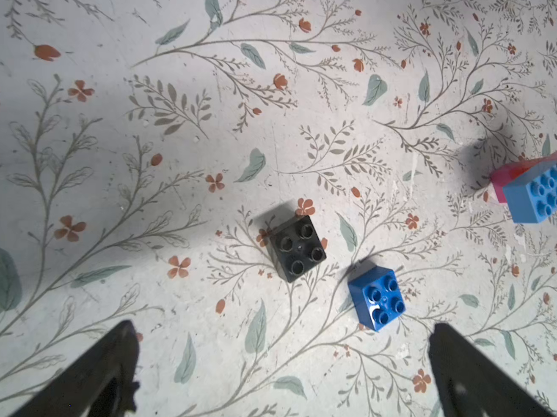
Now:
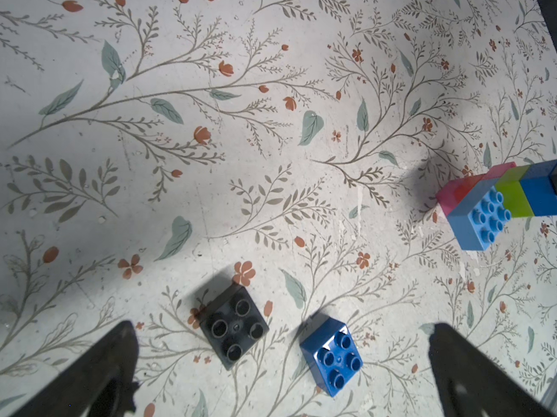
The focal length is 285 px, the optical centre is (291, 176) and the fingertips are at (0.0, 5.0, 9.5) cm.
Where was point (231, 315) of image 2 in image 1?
[296, 237]
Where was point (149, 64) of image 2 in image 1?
[241, 13]
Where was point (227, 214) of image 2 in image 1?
[295, 154]
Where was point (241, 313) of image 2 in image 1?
[305, 236]
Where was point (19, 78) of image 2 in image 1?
[142, 11]
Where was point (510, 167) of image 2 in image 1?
out of view
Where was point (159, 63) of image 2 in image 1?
[250, 13]
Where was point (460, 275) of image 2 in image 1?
[505, 257]
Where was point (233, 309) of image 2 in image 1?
[298, 232]
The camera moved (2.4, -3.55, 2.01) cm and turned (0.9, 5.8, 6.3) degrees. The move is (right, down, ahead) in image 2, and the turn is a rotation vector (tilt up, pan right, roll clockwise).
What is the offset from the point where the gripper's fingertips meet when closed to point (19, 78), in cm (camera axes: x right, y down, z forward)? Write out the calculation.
In image 1: (142, 11)
Lens distortion: small
With the camera's turn undone = (142, 11) rotated by (-0.9, -5.8, -6.3) degrees = (86, 26)
Disparity in x = 86 - 19 = 67 px
Pixels from centre = 86 - 291 = -205 px
Depth = (focal length * move right - pixels from centre * move ahead) / disparity = (285 * 2.4 - (-205) * 2.01) / 67 = (684 - (-412.05)) / 67 = 1096.05 / 67 = 16.4 cm
Right of the camera ≈ -15.8 cm
Down from the camera ≈ -5.4 cm
From the fingertips = (right, down, depth) - fingertips = (-15.8, -5.4, 16.4) - (0.0, 5.0, 9.5) = (-15.8, -10.4, 6.9) cm
Would the fingertips close on that exact spot? no
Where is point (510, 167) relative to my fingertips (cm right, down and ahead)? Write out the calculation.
In image 1: out of view, so can't triangulate
Depth ≈ 26.3 cm
Right of the camera = (x - centre x) * depth / focal length = (510 - 291) * 26.3 / 285 = 20.2 cm
Down from the camera = (y - centre y) * depth / focal length = (167 - 176) * 26.3 / 285 = -0.8 cm
From the fingertips = (right, down, depth) - fingertips = (20.2, -0.8, 26.3) - (0.0, 5.0, 9.5) = (20.2, -5.8, 16.8) cm
Would the fingertips close on that exact spot? no
